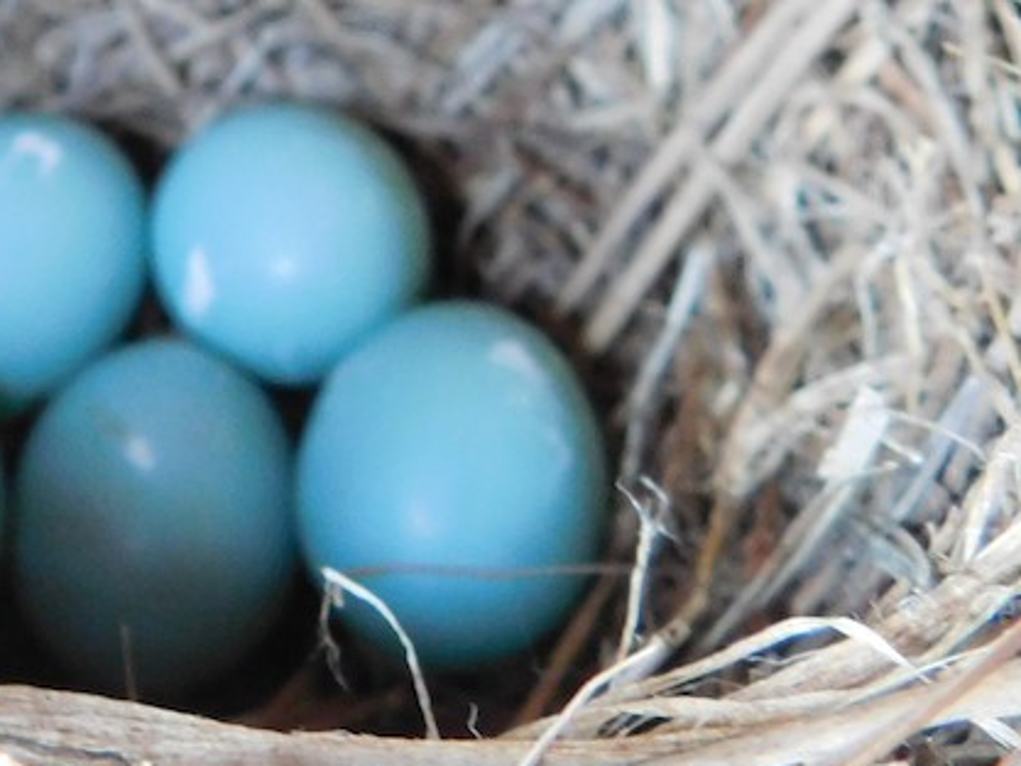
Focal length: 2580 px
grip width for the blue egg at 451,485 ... 1.7 cm.
